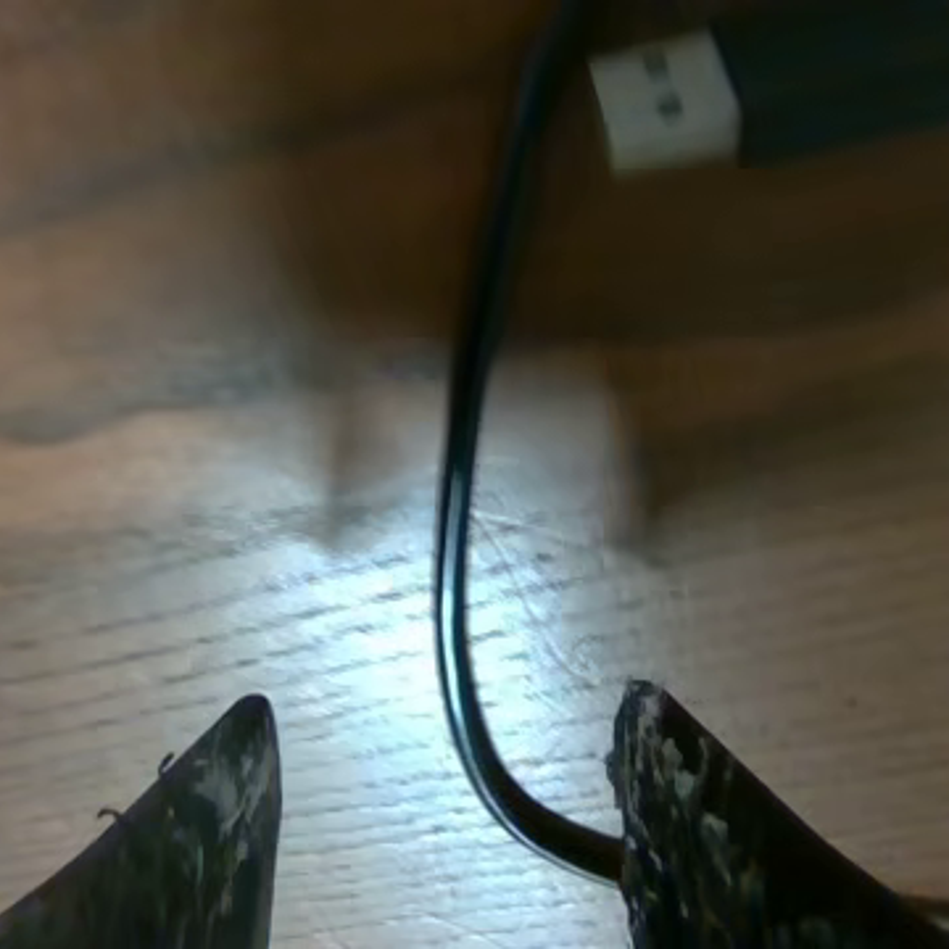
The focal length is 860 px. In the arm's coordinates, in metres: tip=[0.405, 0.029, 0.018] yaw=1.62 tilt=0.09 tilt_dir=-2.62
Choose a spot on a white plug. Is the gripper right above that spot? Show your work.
White plug: pixel (660, 80)
Going straight down, the gripper lands at: (435, 649)
Offset right in the picture: about 0.023 m
Offset up in the picture: about 0.074 m
Picture right, in the arm's axes = (cos(yaw), sin(yaw)) = (cos(1.62), sin(1.62)) = (-0.049, 0.999)
Picture up, in the arm's axes = (-sin(yaw), cos(yaw)) = (-0.999, -0.049)
Move = offset right * picture right + offset up * picture up = 0.023 * (-0.049, 0.999) + 0.074 * (-0.999, -0.049) = (-0.075, 0.019) m
New position = tip + move = (0.405, 0.029) + (-0.075, 0.019) = (0.330, 0.048) m
Distance to move = sqrt((-0.075)^2 + 0.019^2) = 0.077 m
Lined up (within 0.02 m)? 0.077 >= 0.02, so no
